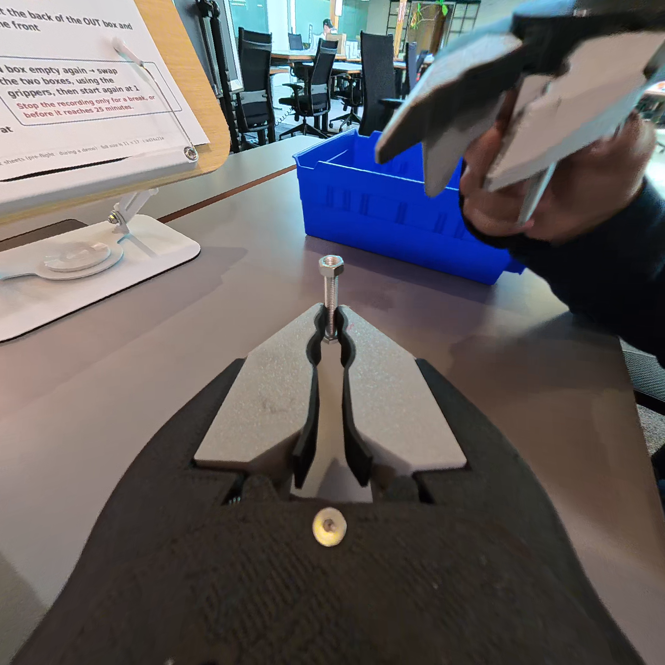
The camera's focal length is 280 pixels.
**Question:** Tell me which of the white document stand at (90, 262) and the hex nut at (331, 264) sits nearer to the lens.
1: the hex nut
2: the white document stand
**Answer:** 1: the hex nut

**Question:** Which is farther from the spot the photo was taken from, the spot at pixel (534, 592) or the blue bin at (378, 212)?
1: the blue bin at (378, 212)
2: the spot at pixel (534, 592)
**Answer:** 1: the blue bin at (378, 212)

**Question:** How far away does the spot at pixel (280, 322) sit from the point where this was shot?
1: 28.3 centimeters
2: 45.2 centimeters
**Answer:** 1: 28.3 centimeters

